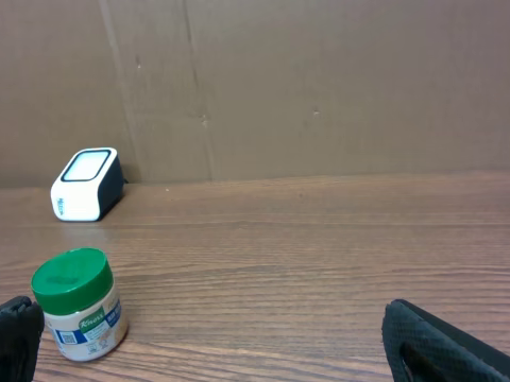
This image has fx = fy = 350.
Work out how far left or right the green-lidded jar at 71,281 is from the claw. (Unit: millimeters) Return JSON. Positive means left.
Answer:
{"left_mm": 126}
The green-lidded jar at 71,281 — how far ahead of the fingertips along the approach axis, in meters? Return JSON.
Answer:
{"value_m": 0.159}
